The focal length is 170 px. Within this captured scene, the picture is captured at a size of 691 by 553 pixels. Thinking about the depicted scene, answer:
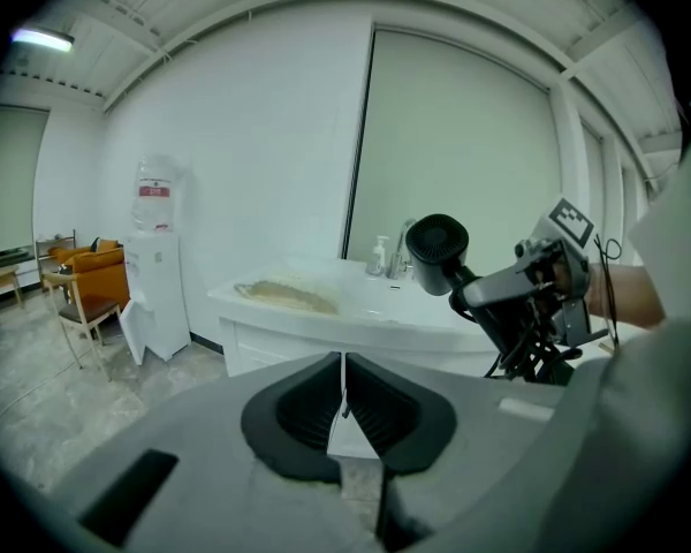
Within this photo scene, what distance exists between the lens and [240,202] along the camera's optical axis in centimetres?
78.0

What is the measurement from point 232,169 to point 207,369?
1.242 m

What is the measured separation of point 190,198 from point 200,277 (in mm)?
498

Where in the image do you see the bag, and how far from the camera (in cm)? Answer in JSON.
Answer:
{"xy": [283, 294], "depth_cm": 42.4}

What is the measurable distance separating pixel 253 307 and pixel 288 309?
0.242ft

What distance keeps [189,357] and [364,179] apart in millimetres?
1639

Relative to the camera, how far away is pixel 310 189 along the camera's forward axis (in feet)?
2.425

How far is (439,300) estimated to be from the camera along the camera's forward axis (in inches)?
27.36

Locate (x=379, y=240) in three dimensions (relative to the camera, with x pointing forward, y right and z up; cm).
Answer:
(70.1, 14.1, 15.0)

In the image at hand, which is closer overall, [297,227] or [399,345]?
[399,345]

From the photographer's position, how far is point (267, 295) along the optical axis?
0.407m

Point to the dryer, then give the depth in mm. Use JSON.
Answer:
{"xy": [437, 242], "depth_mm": 182}

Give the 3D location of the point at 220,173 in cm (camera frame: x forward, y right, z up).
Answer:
(75.0, -69.6, 57.1)

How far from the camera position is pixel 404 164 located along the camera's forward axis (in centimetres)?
81.8

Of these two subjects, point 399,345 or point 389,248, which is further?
point 389,248

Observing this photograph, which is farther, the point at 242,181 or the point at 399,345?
the point at 242,181

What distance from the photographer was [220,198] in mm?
784

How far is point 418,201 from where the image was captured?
2.808 ft

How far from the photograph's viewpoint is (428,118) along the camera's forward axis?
73.6 cm
